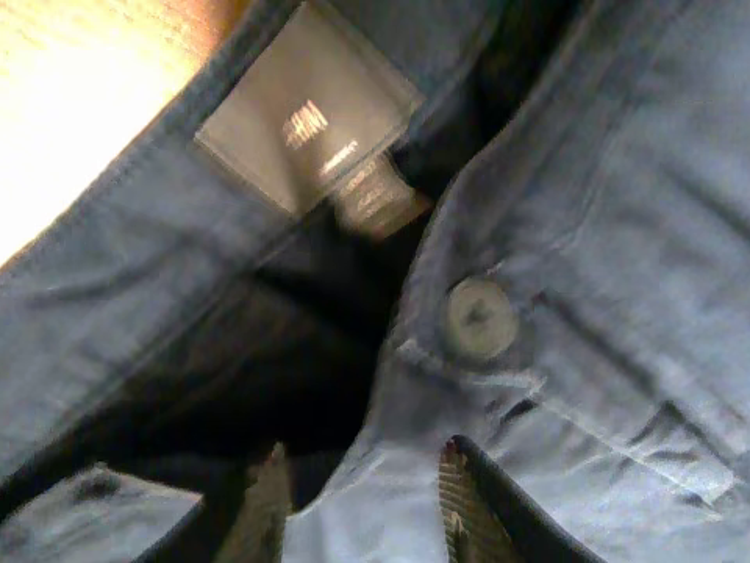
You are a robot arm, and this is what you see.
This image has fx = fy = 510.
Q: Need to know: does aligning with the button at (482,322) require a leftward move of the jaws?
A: no
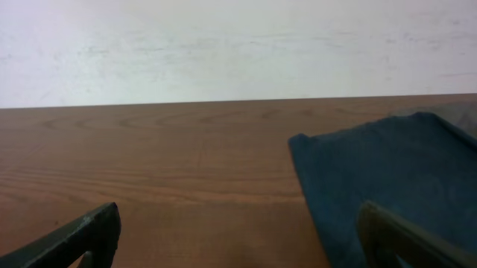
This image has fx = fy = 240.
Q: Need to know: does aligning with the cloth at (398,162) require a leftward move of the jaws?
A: no
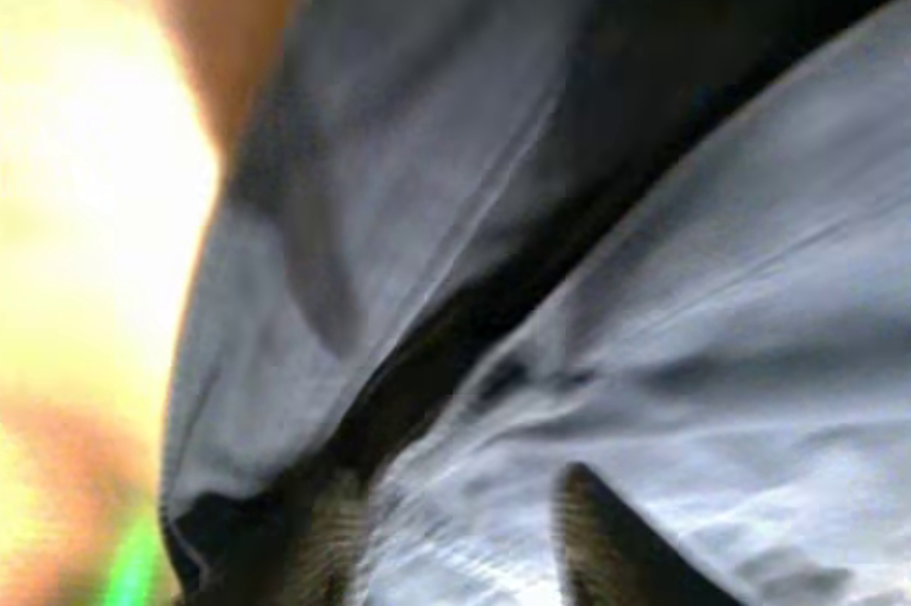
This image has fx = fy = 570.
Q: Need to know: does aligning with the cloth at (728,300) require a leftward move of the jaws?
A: no
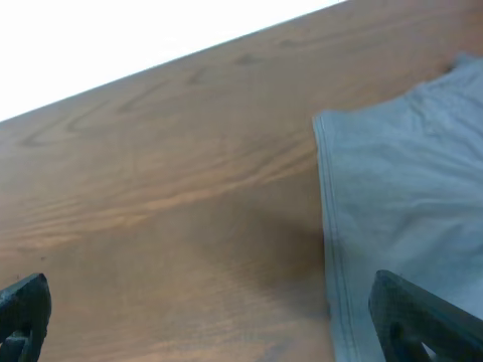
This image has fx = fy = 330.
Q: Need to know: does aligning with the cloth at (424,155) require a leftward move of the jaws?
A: no
